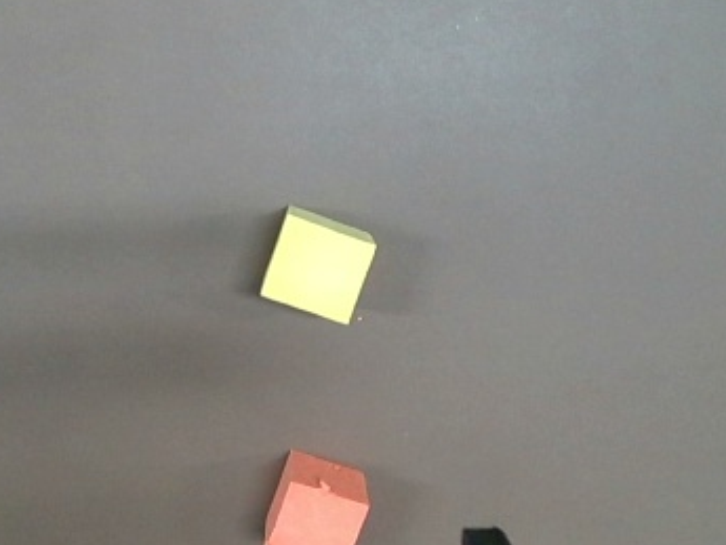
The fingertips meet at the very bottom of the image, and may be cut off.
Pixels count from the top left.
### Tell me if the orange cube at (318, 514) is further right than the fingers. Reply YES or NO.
YES

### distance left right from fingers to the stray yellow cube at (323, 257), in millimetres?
44 right

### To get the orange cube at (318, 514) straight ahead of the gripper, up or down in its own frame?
down

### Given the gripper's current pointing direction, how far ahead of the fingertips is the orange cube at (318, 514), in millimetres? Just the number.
390

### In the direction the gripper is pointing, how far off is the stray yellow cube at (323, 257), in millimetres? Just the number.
382

